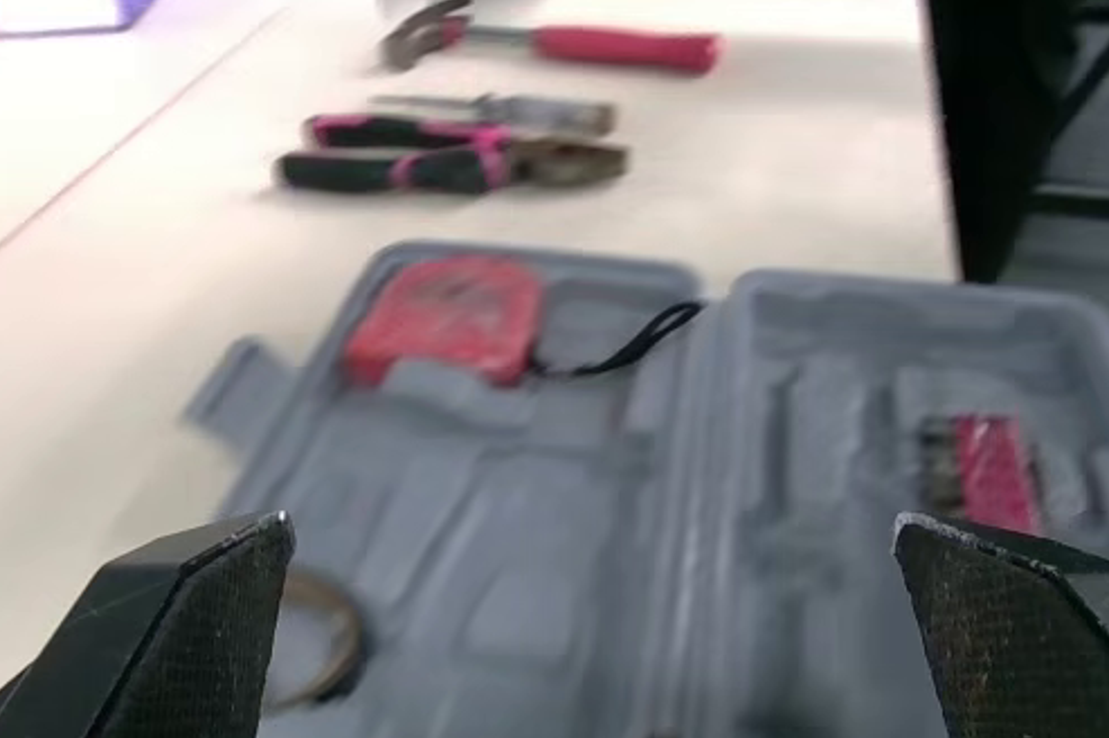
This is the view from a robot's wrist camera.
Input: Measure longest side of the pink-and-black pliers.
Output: My estimate is 5.8 inches.
